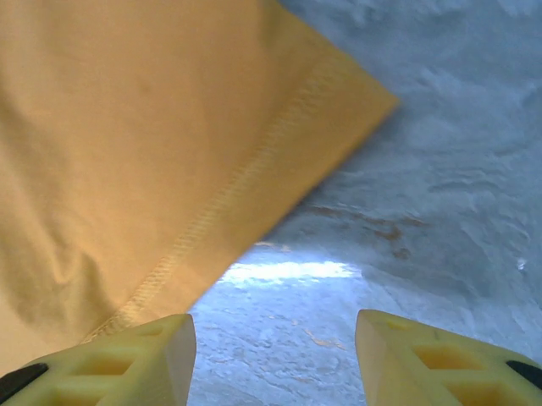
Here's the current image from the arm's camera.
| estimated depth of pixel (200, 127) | 111mm |
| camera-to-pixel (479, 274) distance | 99mm |
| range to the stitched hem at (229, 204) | 117mm |
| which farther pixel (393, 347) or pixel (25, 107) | pixel (25, 107) |
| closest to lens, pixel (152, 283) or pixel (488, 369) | pixel (488, 369) |
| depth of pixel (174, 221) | 126mm |
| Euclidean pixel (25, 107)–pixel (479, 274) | 175mm |
